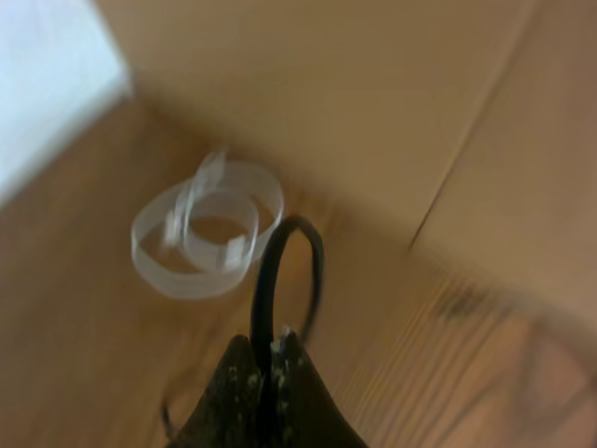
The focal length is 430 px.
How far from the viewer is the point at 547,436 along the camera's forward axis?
357 millimetres

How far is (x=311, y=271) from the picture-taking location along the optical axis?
1.379 feet

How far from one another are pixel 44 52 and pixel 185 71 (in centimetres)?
15.5

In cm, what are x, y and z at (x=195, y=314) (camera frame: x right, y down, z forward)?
(-9.8, 8.5, 40.3)

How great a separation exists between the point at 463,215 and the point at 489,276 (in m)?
0.081

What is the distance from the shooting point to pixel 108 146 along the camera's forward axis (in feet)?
1.627

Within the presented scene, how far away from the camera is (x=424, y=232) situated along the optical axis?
0.423 meters

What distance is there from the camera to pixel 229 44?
374mm

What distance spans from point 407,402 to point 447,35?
279 millimetres

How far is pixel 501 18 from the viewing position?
0.223 meters

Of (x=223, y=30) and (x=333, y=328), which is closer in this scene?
(x=223, y=30)

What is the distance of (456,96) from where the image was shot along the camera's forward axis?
0.278 meters

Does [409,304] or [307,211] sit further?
[307,211]

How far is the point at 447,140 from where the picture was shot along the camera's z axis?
31.4 cm

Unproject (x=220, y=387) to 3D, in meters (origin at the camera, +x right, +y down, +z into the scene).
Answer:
(-0.013, 0.027, 0.070)

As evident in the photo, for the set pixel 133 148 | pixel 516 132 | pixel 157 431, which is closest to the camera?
pixel 516 132

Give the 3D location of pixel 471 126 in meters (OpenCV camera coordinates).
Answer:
(0.110, -0.063, 0.290)

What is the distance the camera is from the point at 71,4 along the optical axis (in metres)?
0.440

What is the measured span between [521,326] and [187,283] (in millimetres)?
304

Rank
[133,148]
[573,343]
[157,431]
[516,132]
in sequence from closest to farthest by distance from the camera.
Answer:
[516,132]
[157,431]
[573,343]
[133,148]

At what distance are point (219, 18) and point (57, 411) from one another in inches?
14.57

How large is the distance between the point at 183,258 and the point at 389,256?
203 millimetres

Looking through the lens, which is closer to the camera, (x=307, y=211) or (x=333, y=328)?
(x=333, y=328)
